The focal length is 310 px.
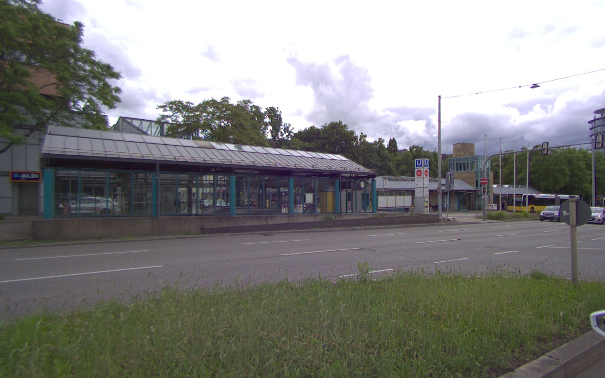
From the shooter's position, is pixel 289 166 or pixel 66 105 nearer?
pixel 289 166

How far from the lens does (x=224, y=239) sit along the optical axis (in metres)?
11.4

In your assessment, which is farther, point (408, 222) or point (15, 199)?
point (15, 199)

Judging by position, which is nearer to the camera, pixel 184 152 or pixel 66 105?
pixel 184 152

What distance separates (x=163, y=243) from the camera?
417 inches

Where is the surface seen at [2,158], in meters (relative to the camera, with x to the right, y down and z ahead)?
(-21.65, -2.22, 22.20)

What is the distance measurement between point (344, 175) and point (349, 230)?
26.4 ft

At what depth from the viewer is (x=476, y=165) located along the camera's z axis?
50955 millimetres

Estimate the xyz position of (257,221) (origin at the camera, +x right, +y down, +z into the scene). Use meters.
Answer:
(-2.45, 1.52, 16.18)

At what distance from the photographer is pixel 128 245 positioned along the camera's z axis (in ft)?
33.1

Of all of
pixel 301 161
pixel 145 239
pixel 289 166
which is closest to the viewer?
pixel 145 239

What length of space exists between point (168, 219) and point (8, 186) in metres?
17.9

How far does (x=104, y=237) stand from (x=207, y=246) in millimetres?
4876

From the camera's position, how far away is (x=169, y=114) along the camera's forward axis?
24.2 m

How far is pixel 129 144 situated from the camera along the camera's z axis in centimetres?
1411

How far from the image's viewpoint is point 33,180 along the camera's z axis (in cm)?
2363

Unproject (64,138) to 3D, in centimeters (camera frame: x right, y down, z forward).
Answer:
(-988, -208, 1275)

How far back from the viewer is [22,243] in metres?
10.2

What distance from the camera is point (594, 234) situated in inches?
584

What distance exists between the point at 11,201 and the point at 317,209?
22338 mm

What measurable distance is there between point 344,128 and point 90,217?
53.0m

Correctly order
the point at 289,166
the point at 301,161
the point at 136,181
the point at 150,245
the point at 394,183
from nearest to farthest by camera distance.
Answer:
the point at 150,245 → the point at 136,181 → the point at 289,166 → the point at 301,161 → the point at 394,183

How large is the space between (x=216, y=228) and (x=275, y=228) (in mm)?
2865
